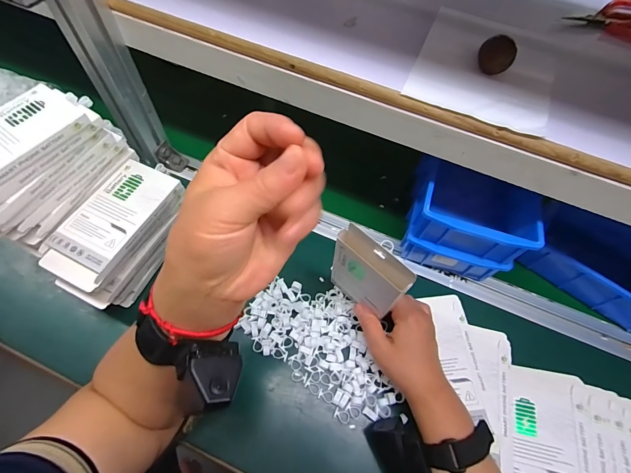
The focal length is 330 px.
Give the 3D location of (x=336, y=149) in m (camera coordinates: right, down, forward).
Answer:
(0.034, -0.141, 0.541)

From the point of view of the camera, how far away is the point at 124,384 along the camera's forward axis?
278mm

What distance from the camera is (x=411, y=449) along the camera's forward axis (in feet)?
1.070

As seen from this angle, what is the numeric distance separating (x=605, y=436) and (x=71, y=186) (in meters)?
0.636

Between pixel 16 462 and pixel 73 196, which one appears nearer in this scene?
pixel 16 462

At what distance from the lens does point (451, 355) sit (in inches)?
16.05

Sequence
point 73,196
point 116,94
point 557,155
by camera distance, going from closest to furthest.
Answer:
point 557,155 < point 73,196 < point 116,94

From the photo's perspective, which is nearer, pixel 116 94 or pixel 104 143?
pixel 104 143

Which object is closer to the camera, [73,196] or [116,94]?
[73,196]

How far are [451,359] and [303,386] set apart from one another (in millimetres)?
182

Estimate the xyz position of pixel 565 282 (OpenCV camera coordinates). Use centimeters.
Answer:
(34.2, 6.3, 45.8)

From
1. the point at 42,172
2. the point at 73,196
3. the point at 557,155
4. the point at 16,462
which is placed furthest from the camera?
the point at 73,196

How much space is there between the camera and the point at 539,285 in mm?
492

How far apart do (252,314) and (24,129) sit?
0.983 ft

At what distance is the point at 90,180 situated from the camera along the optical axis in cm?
38.1

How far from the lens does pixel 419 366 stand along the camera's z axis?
34.6cm

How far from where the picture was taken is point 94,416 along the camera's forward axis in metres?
0.269

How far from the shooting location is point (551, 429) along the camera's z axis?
0.369 metres

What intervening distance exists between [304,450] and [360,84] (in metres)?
0.388

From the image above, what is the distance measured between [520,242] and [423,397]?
196 millimetres

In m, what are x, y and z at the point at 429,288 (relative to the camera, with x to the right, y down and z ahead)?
(0.165, 0.076, 0.483)

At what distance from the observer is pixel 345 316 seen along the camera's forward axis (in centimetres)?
41.9

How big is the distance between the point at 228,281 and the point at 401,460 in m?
0.274
